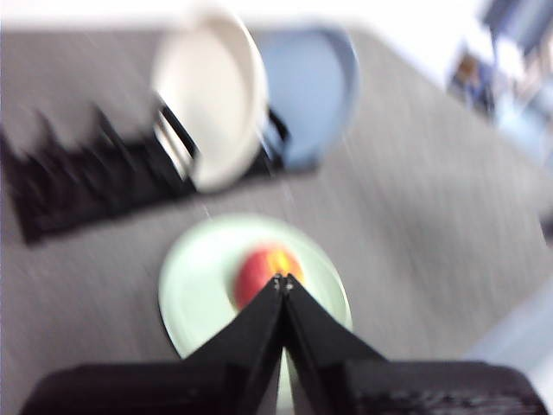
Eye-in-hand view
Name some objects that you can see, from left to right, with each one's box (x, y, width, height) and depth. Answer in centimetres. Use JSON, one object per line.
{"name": "black dish rack", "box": [1, 105, 283, 139], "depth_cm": 43.2}
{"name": "white plate", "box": [152, 13, 116, 179], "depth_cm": 50.6}
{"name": "light green plate", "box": [159, 214, 193, 195], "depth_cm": 43.1}
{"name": "red apple", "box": [234, 246, 70, 64], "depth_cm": 38.4}
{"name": "blue plate", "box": [257, 27, 102, 142], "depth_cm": 57.0}

